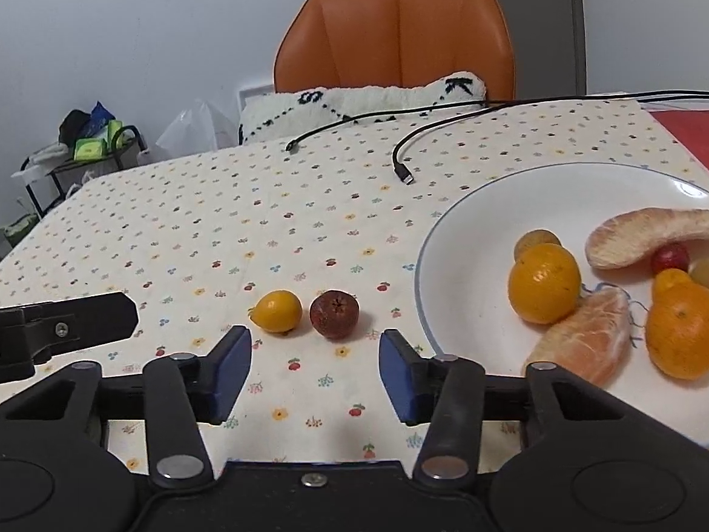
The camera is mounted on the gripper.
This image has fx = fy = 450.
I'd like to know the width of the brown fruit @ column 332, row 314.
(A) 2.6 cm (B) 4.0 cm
(A)
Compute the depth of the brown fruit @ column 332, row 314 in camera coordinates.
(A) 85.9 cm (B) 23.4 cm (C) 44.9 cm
(B)
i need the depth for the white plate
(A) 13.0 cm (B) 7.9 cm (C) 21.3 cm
(C)
